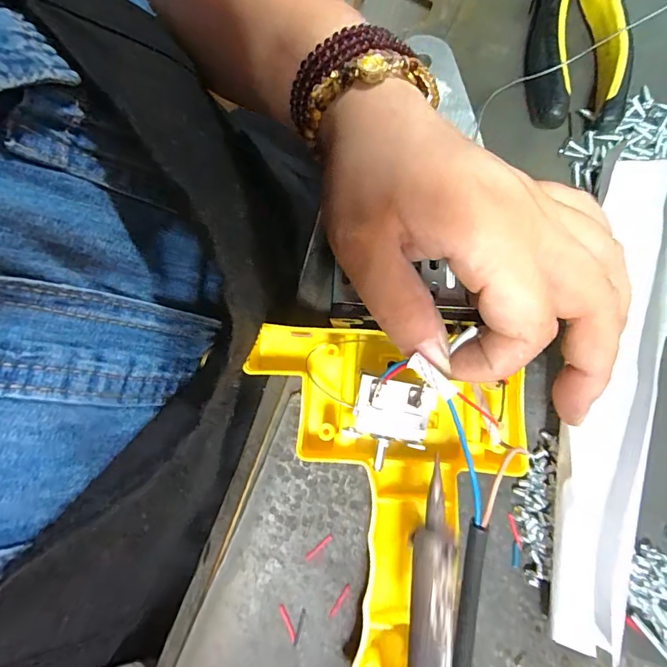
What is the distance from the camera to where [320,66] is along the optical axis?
15.4 centimetres

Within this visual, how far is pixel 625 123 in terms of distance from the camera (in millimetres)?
211

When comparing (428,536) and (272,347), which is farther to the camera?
(272,347)

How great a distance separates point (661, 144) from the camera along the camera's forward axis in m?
0.21

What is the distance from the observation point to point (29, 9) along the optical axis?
0.401ft

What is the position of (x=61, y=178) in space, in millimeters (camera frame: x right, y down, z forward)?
(-83, -49, 132)

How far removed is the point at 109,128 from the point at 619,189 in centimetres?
24.0

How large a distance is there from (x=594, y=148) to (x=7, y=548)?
293 mm

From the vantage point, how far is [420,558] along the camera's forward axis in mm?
130

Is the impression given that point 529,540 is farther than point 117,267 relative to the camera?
Yes

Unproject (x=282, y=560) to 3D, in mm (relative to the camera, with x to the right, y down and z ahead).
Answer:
(-23, 103, 215)

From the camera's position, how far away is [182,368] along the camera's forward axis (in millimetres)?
173

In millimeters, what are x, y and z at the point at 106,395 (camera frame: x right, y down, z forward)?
(-73, 18, 147)

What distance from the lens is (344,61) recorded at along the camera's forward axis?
151 millimetres

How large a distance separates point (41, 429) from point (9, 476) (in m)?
0.01

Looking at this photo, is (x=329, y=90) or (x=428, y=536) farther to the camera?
(x=329, y=90)

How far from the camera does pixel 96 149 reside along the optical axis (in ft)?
0.46

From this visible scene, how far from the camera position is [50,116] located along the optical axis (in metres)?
0.13

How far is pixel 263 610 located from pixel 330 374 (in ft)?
0.36

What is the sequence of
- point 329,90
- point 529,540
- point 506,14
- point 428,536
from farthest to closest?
point 506,14 → point 529,540 → point 329,90 → point 428,536

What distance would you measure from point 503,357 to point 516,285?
1.06 inches

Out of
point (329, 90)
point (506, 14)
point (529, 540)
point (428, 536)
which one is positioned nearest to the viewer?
point (428, 536)

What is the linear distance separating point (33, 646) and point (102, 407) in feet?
0.23
